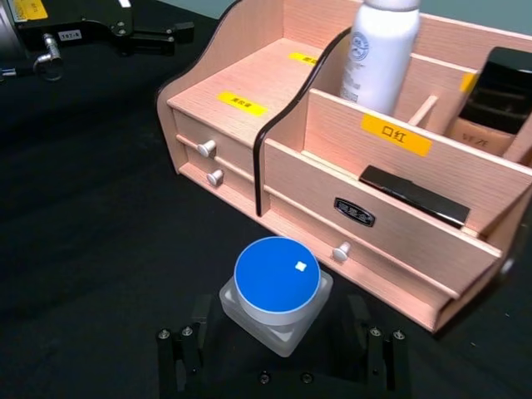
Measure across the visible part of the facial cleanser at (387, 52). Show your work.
Actual span ≈ 4.2 cm
Edge pixels: (350, 42), (409, 59)
Apparent span = sqrt((409 - 350)^2 + (59 - 42)^2) = 61 px
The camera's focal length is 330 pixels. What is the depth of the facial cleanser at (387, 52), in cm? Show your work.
Distance = focal length * actual span / apparent span = 330 * 4.2 / 61 = 22.7 cm
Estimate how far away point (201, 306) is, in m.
0.150
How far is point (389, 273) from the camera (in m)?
0.245
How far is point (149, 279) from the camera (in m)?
0.262
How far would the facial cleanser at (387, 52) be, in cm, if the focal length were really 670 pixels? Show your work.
Distance = focal length * actual span / apparent span = 670 * 4.2 / 61 = 46.1 cm
